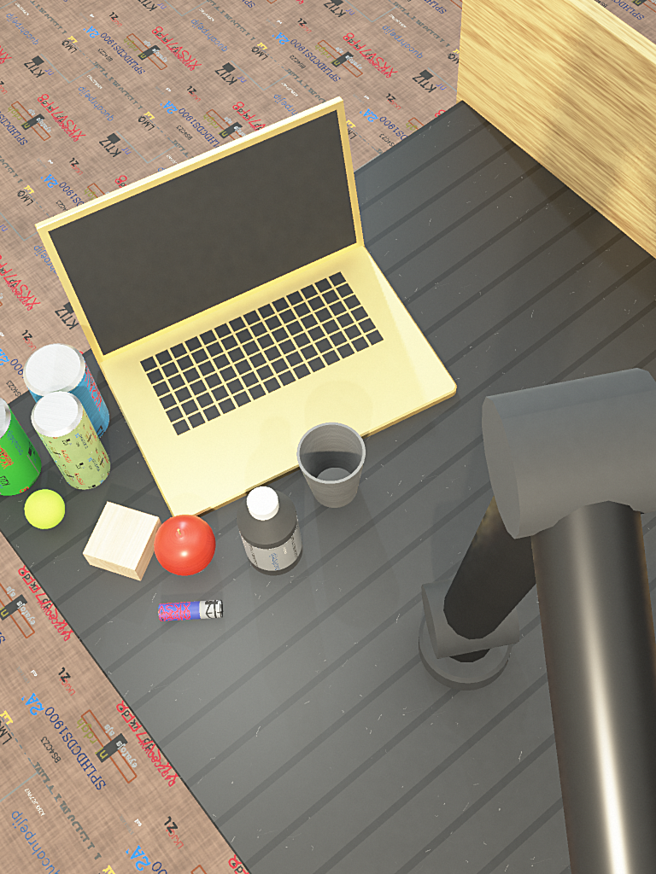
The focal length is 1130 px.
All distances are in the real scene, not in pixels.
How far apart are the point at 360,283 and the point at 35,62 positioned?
1787 mm

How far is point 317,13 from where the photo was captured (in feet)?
9.237

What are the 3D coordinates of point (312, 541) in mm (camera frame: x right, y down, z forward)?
(-17, 112, 1213)

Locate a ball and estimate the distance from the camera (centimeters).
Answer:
(44, 509), 120.4 centimeters

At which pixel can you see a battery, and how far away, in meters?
[190, 610], 1.165 meters

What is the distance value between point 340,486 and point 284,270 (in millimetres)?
317

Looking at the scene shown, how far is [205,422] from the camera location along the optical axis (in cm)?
127.4

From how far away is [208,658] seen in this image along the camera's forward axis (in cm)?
115.9

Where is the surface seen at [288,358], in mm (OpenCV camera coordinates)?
(-46, -90, 1307)

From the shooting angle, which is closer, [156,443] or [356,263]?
[156,443]

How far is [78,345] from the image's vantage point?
7.848ft

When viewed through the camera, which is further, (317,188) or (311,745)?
(317,188)

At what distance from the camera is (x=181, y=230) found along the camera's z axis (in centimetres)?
123.5

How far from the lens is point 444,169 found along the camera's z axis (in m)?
1.442

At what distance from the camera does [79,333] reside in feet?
7.894

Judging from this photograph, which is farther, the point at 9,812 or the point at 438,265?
the point at 9,812

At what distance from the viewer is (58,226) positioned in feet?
3.803

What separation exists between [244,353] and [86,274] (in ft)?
0.673

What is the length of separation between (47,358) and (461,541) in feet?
1.576
